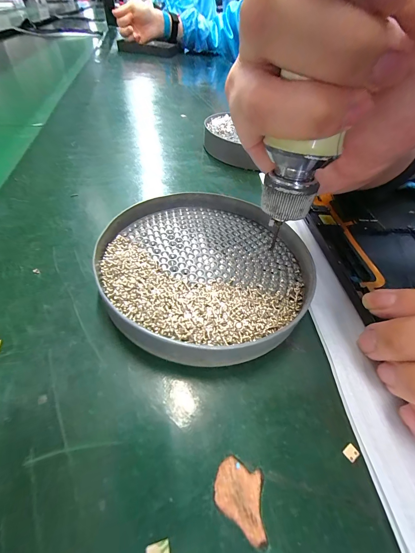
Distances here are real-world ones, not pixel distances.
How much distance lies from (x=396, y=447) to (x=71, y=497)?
0.374 ft

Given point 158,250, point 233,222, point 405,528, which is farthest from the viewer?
point 233,222

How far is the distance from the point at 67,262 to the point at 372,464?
167 millimetres

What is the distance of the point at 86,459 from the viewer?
8.3 cm

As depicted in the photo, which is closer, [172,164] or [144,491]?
[144,491]

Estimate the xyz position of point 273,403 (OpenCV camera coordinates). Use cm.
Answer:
(2.7, 5.2, 10.0)

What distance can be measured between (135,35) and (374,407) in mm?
1042

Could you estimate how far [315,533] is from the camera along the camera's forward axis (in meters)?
0.08

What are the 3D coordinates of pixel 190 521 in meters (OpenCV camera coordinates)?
(-0.005, 0.074, 0.075)

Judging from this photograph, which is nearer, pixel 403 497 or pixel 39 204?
pixel 403 497

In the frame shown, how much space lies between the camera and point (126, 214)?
0.485ft

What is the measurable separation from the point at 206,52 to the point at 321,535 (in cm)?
108.4

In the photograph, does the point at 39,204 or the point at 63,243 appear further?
the point at 39,204

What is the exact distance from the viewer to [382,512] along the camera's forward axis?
0.08 metres

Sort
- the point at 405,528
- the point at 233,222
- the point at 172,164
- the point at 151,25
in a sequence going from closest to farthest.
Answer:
the point at 405,528
the point at 233,222
the point at 172,164
the point at 151,25

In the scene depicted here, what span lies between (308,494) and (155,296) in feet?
0.30

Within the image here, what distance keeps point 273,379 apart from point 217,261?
0.07m

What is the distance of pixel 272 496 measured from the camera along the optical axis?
8.1cm

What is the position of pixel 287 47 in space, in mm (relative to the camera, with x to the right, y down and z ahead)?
(25, -72, 75)

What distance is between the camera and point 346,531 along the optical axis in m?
0.08

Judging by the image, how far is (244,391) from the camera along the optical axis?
10.2cm

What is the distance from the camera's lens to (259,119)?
9.0cm

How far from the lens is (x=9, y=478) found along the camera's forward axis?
0.08 m
